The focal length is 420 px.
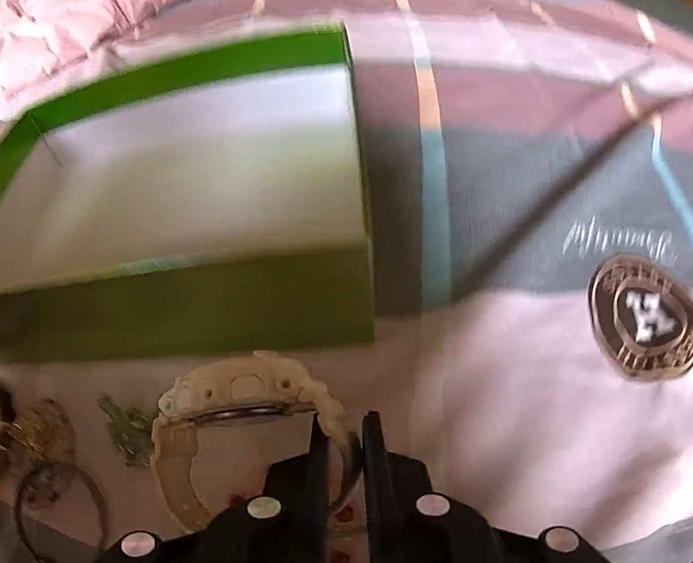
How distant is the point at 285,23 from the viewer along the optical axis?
453mm

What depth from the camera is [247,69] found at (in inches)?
10.84

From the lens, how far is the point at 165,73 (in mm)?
267

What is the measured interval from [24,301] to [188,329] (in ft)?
0.265

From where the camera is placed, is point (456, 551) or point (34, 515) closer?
point (456, 551)

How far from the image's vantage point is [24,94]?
472 mm

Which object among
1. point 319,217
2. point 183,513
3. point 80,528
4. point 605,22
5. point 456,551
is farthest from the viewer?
point 605,22

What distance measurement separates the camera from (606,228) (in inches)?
8.90

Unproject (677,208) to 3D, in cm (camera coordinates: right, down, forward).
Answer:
(24.5, -6.1, 23.7)

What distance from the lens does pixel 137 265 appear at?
5.47 inches

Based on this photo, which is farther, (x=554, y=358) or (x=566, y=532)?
(x=554, y=358)

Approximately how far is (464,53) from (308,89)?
0.186 metres

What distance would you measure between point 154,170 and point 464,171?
224 mm

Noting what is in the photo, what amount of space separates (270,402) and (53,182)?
33.5 centimetres

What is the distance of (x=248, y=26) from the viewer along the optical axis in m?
0.464

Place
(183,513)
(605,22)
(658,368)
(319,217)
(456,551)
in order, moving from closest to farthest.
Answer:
(456,551) → (183,513) → (658,368) → (319,217) → (605,22)

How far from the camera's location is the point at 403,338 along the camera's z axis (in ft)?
0.637

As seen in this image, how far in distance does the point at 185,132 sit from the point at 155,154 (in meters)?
0.031

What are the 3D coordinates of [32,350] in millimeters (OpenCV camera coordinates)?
(-178, 34, 186)

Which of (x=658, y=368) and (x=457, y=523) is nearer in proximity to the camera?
(x=457, y=523)

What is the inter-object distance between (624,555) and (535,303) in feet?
0.437

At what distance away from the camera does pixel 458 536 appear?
0.064 metres

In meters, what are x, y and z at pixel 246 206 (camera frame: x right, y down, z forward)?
(-0.062, -0.048, 0.255)
